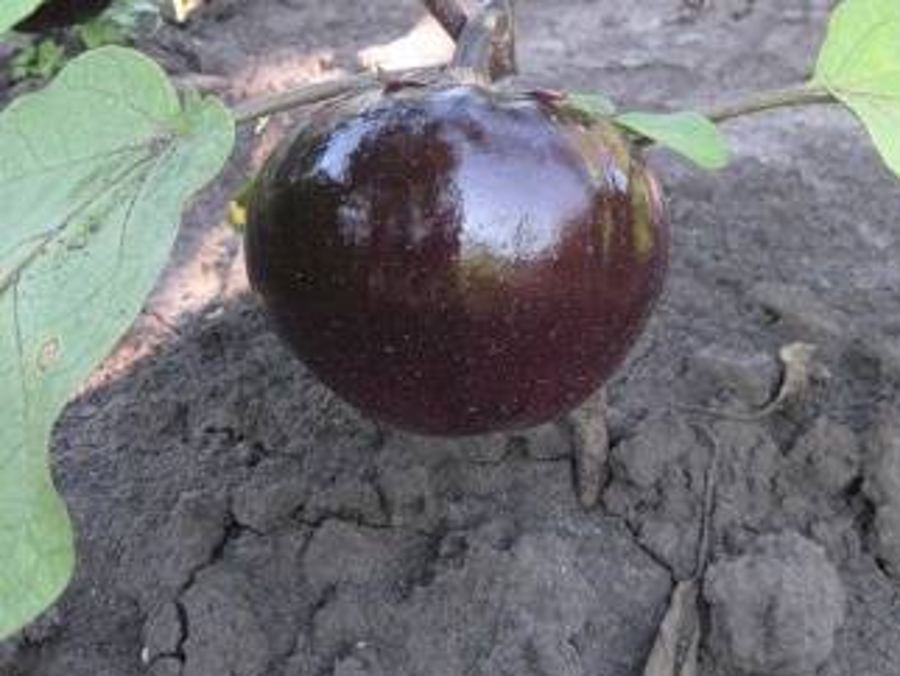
Given the point at column 616, row 255 and the point at column 99, row 398, return the one farther from the camera. -> point at column 99, row 398
I'd like the distance from the camera to the dark purple fruit at column 459, row 255. Give it in meters. -> 0.513
Find the real distance, not the image one, between the point at column 152, row 554 and the dark purple fruit at column 459, row 255. Give it in meters. -> 0.136
Estimate the camera's range to the point at column 873, row 60. Give it in meters. -> 0.581
what is distance between the point at column 99, row 398 and the point at column 616, row 255
Give it in meters. -> 0.191
How far away from the viewer does the point at column 152, row 554 sit (meters)? -> 0.584
